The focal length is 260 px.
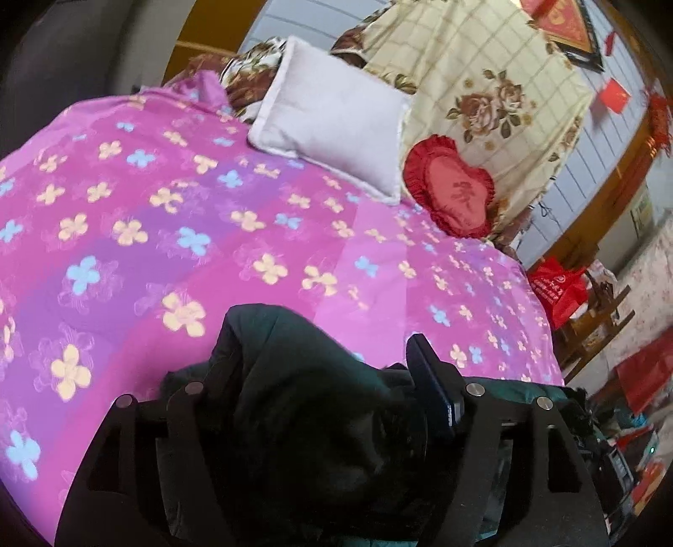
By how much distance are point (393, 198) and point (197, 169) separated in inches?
19.06

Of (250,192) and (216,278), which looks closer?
(216,278)

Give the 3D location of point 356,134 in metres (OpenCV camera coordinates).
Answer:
(0.057, -0.341, 0.553)

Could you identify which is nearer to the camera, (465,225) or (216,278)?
(216,278)

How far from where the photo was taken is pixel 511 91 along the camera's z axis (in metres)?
0.587

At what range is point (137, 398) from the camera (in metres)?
0.124

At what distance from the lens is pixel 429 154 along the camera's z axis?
78.4 cm

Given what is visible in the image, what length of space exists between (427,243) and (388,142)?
291mm

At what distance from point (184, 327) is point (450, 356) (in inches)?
12.91

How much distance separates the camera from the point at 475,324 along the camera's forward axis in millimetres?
430

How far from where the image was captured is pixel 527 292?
2.587ft

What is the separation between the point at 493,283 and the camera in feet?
2.167

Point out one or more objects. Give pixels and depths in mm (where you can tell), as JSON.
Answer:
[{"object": "red bag", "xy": [555, 285], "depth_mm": 980}, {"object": "white pillow", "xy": [332, 113], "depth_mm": 517}, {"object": "red heart cushion", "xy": [454, 185], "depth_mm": 810}, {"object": "dark green padded jacket", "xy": [294, 378]}]

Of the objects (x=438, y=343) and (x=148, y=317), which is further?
(x=438, y=343)

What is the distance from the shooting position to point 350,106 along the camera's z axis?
0.537 m

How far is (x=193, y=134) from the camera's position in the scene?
364 millimetres

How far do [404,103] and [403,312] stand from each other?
26.19 inches

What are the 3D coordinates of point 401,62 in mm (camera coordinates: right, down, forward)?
(218, -674, 589)
